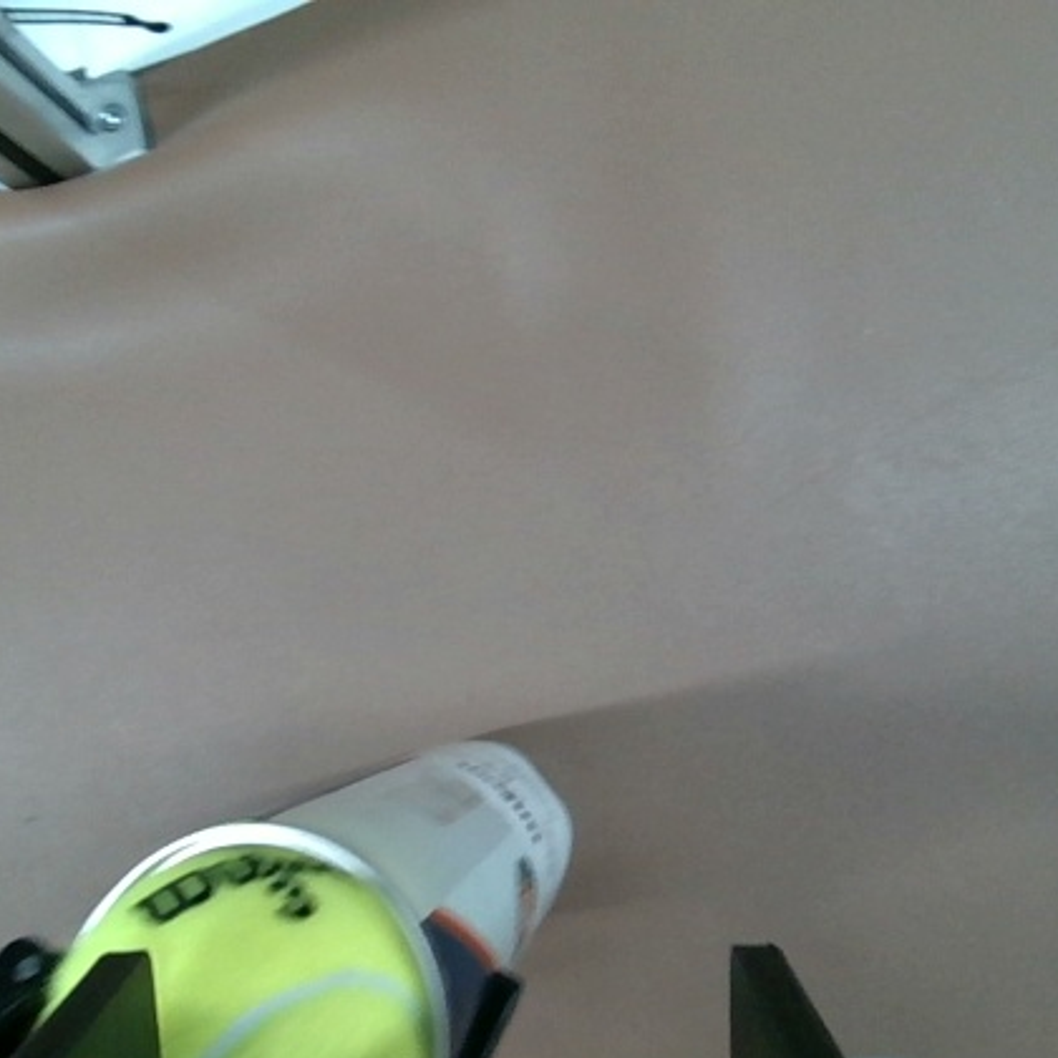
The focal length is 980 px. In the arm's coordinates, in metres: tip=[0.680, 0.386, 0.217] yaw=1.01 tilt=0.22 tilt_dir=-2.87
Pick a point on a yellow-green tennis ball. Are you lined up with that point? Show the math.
Yellow-green tennis ball: pixel (290, 1001)
Spot straight below the gripper: (469, 925)
Error right in the picture ≈ -0.022 m
Error up in the picture ≈ -0.003 m
Picture right, in the arm's axes = (cos(yaw), sin(yaw)) = (cos(1.01), sin(1.01)) = (0.532, 0.847)
Picture up, in the arm's axes = (-sin(yaw), cos(yaw)) = (-0.847, 0.532)
Move = error right × picture right + error up × picture up = -0.022 × (0.532, 0.847) + (-0.003) × (-0.847, 0.532) = (-0.009, -0.020) m
Goal = tip + move = (0.680, 0.386) + (-0.009, -0.020) = (0.671, 0.366) m
Distance to move = √((-0.009)² + (-0.020)²) = 0.022 m
Lined up (within 0.02 m)? 0.022 ≥ 0.02, so no
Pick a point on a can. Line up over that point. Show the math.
Can: pixel (459, 832)
Spot straight below the gripper: (469, 925)
Error right in the picture ≈ -0.011 m
Error up in the picture ≈ 0.008 m
Picture right, in the arm's axes = (cos(yaw), sin(yaw)) = (cos(1.01), sin(1.01)) = (0.532, 0.847)
Picture up, in the arm's axes = (-sin(yaw), cos(yaw)) = (-0.847, 0.532)
Move = error right × picture right + error up × picture up = -0.011 × (0.532, 0.847) + 0.008 × (-0.847, 0.532) = (-0.013, -0.005) m
Goal = tip + move = (0.680, 0.386) + (-0.013, -0.005) = (0.667, 0.381) m
Distance to move = √((-0.013)² + (-0.005)²) = 0.014 m
Lined up before the move (within 0.02 m)? 0.014 < 0.02, so yes
